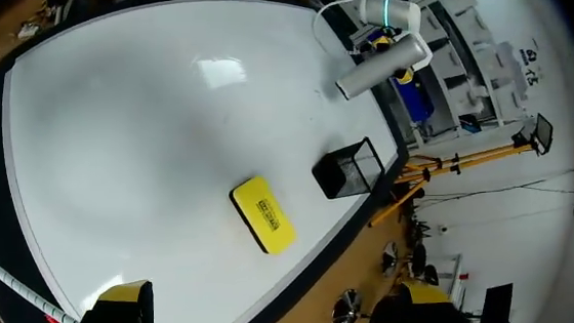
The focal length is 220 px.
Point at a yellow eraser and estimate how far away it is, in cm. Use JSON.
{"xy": [256, 205], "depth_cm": 29.1}
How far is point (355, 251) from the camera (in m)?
1.655
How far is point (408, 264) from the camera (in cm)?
220.9
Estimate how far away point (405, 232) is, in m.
2.255
